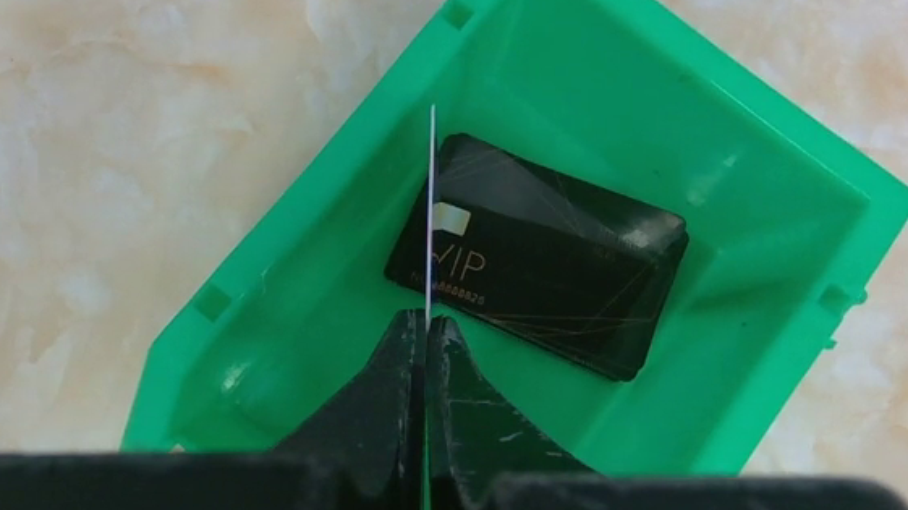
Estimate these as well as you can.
**Question:** Determine the physical width of the dark VIP card. Answer in cm. Just the number.
**Answer:** 5

**Question:** What's the overall length of the dark VIP card in cm? Just the number.
**Answer:** 8

**Question:** Depth reading at the dark VIP card in cm? Just the number.
**Answer:** 23

